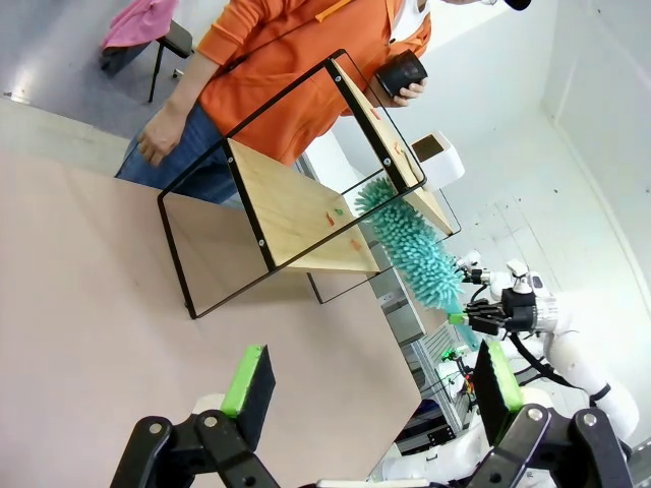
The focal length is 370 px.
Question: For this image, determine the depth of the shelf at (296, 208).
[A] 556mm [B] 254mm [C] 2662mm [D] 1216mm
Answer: [A] 556mm

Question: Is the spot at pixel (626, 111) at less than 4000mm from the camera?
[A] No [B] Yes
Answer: [B] Yes

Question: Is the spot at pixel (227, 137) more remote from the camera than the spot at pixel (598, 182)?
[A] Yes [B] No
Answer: [B] No

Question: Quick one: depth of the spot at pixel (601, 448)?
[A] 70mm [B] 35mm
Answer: [A] 70mm

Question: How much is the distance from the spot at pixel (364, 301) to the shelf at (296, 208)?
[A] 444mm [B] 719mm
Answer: [B] 719mm

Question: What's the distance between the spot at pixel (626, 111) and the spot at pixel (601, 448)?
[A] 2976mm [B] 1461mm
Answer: [A] 2976mm

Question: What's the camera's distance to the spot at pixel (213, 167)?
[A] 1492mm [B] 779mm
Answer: [B] 779mm

